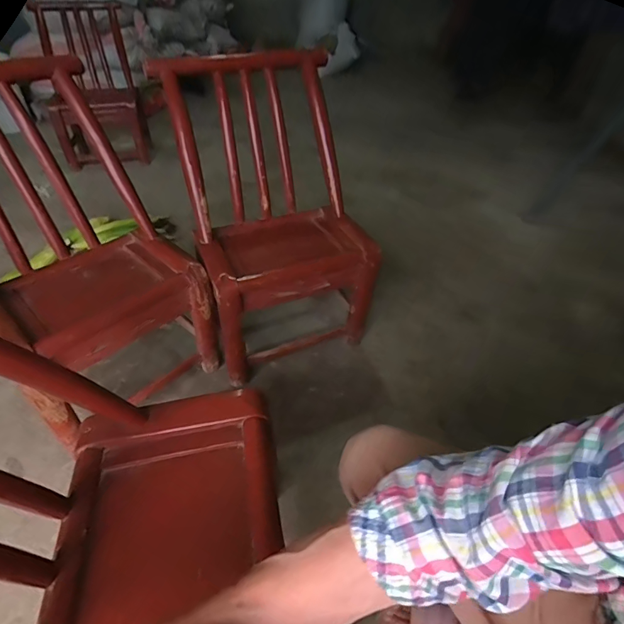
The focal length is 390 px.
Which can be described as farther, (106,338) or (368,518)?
(106,338)

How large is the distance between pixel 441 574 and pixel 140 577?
1.030ft

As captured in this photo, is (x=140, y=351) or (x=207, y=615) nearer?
(x=207, y=615)

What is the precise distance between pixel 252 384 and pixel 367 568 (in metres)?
0.717

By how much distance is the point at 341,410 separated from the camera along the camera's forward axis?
939 mm

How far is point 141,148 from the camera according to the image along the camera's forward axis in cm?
219.6

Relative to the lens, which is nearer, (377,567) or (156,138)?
(377,567)

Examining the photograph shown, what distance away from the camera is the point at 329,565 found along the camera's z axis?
11.03 inches

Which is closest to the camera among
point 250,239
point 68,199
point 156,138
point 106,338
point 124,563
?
point 124,563

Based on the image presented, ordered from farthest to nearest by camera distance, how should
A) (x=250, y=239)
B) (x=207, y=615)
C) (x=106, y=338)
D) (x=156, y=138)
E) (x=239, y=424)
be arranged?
1. (x=156, y=138)
2. (x=250, y=239)
3. (x=106, y=338)
4. (x=239, y=424)
5. (x=207, y=615)

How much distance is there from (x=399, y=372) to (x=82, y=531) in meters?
0.745

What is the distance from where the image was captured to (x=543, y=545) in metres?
0.212

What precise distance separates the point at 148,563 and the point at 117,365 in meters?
0.669

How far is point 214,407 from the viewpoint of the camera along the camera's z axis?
550 mm

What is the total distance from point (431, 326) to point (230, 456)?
2.727 feet

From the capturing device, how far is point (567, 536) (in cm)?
20.1

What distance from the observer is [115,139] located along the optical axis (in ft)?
7.297

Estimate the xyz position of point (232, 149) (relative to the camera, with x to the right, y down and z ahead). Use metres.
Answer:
(-0.195, -0.398, 0.947)

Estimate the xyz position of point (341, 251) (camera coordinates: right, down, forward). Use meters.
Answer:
(0.074, -0.150, 0.954)

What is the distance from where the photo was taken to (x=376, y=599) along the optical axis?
0.922 feet

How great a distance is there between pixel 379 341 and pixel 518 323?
467mm

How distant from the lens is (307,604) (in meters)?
0.277

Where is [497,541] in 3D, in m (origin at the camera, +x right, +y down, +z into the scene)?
(0.107, 0.132, 0.223)
